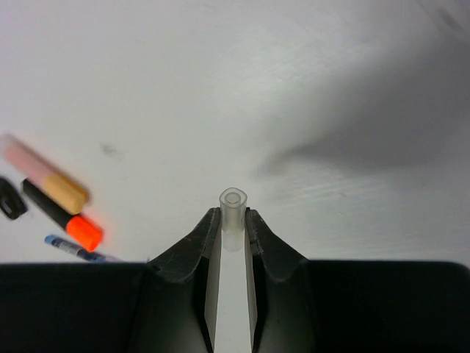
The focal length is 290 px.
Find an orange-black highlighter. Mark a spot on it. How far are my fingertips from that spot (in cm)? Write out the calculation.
Where the fingertips would meet: at (232, 215), depth ≈ 14.9 cm
Orange-black highlighter: at (78, 227), depth ≈ 29.3 cm
Forward = object depth - fingertip depth = 29.3 - 14.9 = 14.4 cm
Right of the fingertips ≈ -15.6 cm
Down from the fingertips ≈ 3.2 cm
Straight-line distance = √(forward² + right² + down²) = √(14.4² + (-15.6)² + 3.2²) = 21.5 cm
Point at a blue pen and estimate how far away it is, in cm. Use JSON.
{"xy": [59, 243], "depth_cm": 34.1}
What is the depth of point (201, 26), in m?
0.169
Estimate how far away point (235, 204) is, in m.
0.137
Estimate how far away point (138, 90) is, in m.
0.208
